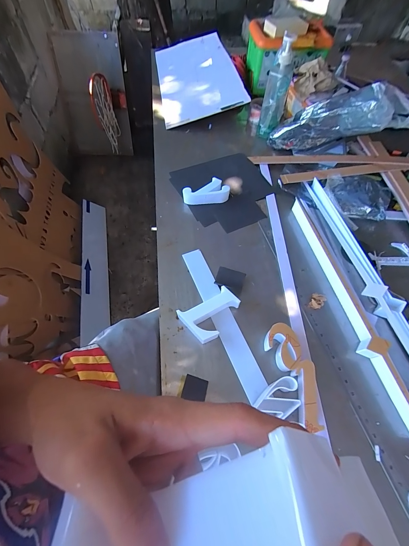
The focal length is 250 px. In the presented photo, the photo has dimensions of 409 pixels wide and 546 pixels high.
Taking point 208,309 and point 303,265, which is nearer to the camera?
point 208,309

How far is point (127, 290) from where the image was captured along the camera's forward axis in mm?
1516

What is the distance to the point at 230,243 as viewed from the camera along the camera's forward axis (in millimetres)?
697

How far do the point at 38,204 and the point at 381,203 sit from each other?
1595 mm

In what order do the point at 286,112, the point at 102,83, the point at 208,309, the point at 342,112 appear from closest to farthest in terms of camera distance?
1. the point at 208,309
2. the point at 342,112
3. the point at 286,112
4. the point at 102,83

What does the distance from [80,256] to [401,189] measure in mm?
1573

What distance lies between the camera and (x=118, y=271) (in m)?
1.610

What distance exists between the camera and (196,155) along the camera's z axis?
0.878 m

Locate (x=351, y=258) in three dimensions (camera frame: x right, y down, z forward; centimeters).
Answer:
(39.9, -4.0, 67.2)

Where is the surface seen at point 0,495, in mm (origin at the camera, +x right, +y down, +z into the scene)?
(-210, 228, 254)

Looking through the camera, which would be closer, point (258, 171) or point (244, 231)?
point (244, 231)

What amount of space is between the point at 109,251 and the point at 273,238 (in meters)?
1.311

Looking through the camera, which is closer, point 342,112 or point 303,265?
point 303,265

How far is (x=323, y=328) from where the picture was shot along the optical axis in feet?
1.900

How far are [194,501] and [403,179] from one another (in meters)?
1.021

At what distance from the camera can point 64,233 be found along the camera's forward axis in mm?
1475

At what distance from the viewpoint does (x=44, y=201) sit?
143.2 centimetres

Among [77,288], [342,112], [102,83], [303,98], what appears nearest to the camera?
[342,112]

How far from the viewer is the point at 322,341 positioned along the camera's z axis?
56.8cm

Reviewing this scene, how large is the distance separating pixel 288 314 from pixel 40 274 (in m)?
1.175

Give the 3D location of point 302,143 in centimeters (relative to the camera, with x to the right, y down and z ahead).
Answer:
(34.6, -45.6, 87.4)

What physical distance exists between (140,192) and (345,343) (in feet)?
5.439

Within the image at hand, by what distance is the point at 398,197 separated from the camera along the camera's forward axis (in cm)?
78.4
